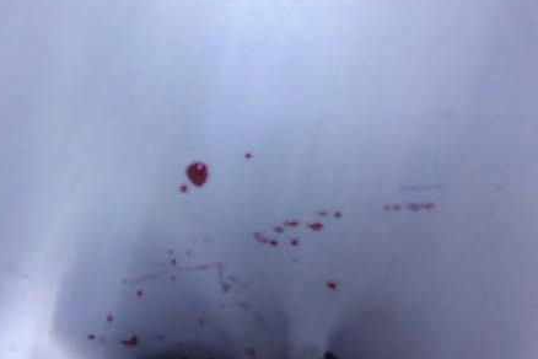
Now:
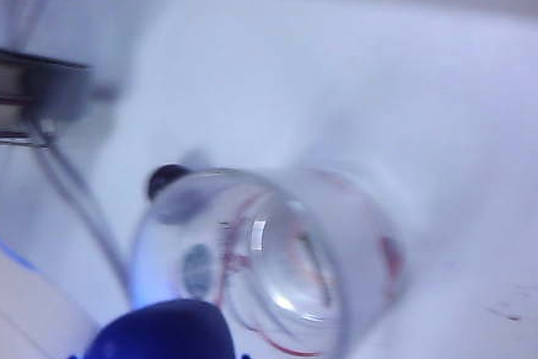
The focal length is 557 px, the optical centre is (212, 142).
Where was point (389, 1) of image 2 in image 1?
out of view
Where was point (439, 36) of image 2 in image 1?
out of view
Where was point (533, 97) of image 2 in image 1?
out of view
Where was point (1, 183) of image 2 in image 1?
out of view
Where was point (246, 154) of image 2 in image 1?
out of view
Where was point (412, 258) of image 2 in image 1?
out of view
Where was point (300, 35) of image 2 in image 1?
out of view
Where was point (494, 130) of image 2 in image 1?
out of view
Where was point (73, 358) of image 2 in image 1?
on the gripper
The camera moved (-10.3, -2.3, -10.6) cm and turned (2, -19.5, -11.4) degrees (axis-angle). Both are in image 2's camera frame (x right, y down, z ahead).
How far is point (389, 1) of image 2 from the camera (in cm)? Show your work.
Same point in image 1: out of view, so can't triangulate
Depth by eye: about 24.2 cm
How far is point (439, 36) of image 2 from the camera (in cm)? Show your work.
Same point in image 1: out of view, so can't triangulate
Depth by eye: about 23.2 cm
